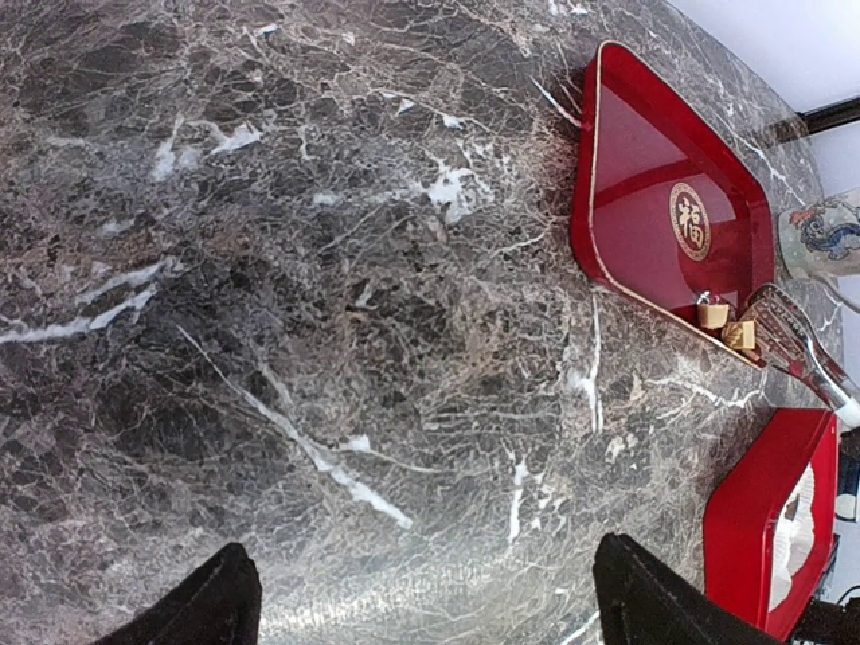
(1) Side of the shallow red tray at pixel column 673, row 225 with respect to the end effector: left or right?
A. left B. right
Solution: B. right
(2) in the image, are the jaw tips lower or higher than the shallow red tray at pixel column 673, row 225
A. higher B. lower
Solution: B. lower
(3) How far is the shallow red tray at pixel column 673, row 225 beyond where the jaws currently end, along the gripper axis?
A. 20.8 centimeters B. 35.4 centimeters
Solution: A. 20.8 centimeters
